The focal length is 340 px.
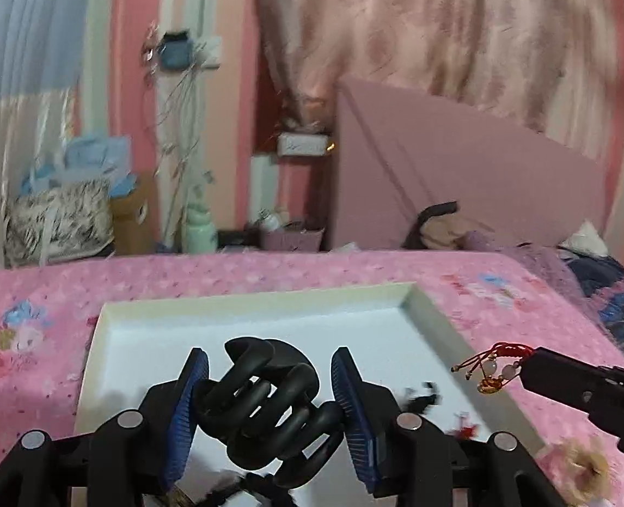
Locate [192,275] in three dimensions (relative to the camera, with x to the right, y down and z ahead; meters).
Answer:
(-0.140, 0.025, 0.378)

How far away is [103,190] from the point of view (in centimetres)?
58.6

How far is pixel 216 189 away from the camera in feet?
3.295

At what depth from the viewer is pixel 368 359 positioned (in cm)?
30.2

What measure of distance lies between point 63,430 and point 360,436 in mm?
231

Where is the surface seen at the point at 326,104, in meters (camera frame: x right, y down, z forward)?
(0.058, -0.471, 0.999)

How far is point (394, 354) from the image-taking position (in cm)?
31.2

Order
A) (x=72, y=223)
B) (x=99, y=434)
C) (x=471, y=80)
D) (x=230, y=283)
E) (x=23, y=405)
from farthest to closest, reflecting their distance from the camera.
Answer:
(x=471, y=80)
(x=72, y=223)
(x=230, y=283)
(x=23, y=405)
(x=99, y=434)

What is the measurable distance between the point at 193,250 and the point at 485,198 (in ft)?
3.563

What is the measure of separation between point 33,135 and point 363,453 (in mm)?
970

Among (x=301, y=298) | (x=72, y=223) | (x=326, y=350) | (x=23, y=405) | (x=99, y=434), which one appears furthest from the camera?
(x=72, y=223)

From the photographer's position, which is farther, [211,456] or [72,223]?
[72,223]

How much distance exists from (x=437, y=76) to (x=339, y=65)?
0.385m

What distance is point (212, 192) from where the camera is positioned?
1.003m

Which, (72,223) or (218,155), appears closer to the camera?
(72,223)

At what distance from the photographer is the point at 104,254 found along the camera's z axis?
60.1 cm

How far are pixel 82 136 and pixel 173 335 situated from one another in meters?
0.853

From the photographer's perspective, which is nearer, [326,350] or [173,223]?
[326,350]

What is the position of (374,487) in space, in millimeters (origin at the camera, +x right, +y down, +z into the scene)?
(17, 54, 65)

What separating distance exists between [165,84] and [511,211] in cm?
136.4

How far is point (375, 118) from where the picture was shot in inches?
37.77

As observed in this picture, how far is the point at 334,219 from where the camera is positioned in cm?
101.8

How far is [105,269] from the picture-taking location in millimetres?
359
